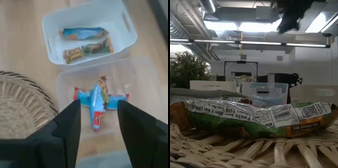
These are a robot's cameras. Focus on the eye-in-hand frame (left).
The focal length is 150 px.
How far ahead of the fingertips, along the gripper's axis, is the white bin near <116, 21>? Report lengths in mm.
Around 319 mm to go.
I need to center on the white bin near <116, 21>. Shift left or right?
For the white bin near <116, 21>, it's right.
